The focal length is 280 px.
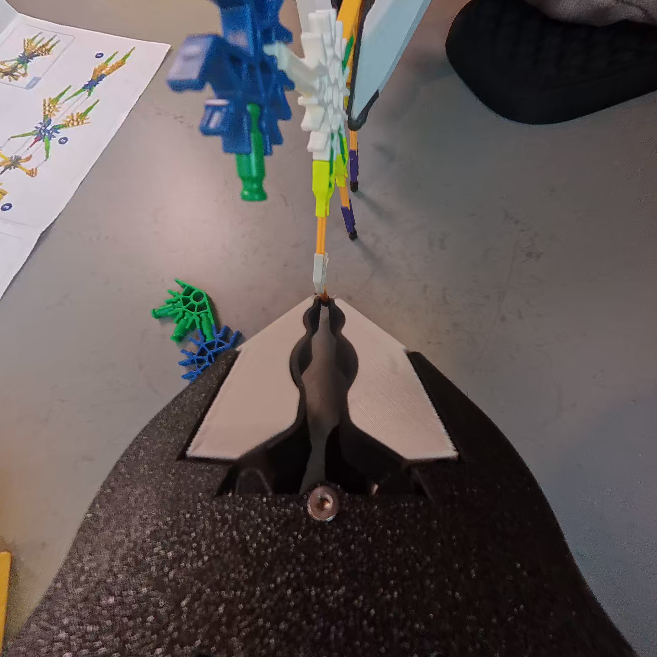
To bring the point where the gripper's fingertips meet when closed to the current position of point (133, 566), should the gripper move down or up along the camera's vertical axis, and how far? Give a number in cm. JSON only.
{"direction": "down", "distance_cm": 5.2}

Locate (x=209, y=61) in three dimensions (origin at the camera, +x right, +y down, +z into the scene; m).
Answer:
(-0.019, -0.042, 0.043)

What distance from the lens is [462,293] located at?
16.4 centimetres

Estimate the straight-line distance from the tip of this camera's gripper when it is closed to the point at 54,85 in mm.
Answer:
285

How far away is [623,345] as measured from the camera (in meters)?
0.154

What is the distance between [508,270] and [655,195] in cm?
11.8

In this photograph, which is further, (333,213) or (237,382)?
(333,213)

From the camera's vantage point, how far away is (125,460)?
0.063 metres

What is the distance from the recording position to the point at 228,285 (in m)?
0.168

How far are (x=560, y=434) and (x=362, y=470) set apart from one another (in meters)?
0.129

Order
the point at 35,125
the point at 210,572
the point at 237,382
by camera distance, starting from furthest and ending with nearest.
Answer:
the point at 35,125, the point at 237,382, the point at 210,572

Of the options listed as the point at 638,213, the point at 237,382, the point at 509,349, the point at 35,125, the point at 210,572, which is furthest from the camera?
the point at 35,125

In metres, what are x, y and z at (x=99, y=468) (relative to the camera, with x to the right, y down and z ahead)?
(-0.115, 0.071, 0.139)

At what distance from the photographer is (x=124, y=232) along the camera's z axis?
17.8 centimetres

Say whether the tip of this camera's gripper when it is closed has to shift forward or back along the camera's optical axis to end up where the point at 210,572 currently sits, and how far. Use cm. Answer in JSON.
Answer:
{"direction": "back", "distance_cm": 10.9}

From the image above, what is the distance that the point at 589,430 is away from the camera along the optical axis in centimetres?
14.1

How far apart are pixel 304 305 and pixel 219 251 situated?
0.085 m

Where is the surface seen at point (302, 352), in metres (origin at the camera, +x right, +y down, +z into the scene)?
(-0.009, 0.009, 0.101)

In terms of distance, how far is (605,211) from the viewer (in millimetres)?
178

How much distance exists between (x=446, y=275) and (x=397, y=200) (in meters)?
0.061

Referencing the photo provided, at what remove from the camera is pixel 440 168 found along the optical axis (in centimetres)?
19.0

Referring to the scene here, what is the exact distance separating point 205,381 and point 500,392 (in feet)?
0.479

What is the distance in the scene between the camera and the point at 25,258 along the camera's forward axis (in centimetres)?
17.3

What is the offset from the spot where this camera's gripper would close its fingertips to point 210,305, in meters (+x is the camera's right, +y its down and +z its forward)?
(-0.068, 0.001, 0.008)

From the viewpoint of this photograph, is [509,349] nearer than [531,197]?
Yes

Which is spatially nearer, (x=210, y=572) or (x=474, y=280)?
(x=210, y=572)

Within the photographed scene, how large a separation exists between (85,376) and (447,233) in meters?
0.229
